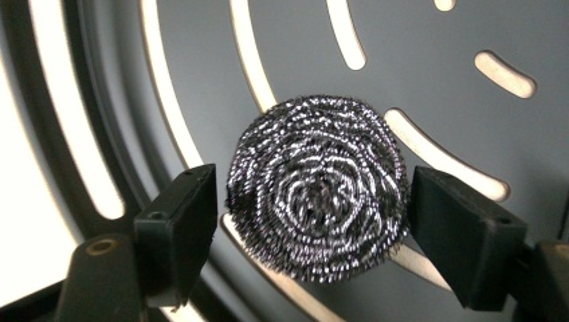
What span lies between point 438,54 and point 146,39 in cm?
11.9

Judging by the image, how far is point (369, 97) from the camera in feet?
0.377

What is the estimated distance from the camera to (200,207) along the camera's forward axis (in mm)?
79

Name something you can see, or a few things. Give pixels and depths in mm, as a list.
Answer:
- round steel-wool scourer (317, 184): 72 mm

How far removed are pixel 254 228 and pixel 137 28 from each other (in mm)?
104

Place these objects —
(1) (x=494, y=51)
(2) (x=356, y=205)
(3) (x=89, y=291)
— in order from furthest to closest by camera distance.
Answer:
1. (1) (x=494, y=51)
2. (2) (x=356, y=205)
3. (3) (x=89, y=291)

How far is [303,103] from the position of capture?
7.6 cm

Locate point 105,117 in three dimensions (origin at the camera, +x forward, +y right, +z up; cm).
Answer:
(12.6, -7.7, 1.9)

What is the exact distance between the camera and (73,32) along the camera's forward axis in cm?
12.7

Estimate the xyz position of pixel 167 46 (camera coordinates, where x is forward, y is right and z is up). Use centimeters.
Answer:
(12.4, -5.0, 4.9)

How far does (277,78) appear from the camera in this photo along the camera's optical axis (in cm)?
11.9

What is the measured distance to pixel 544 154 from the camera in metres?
0.108

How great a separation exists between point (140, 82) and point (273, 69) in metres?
0.058

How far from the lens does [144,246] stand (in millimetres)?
63

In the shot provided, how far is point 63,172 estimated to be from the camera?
5.25 inches

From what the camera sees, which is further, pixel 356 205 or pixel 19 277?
pixel 19 277

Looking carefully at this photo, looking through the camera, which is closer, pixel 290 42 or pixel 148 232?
pixel 148 232

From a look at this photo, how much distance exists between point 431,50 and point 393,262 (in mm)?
85
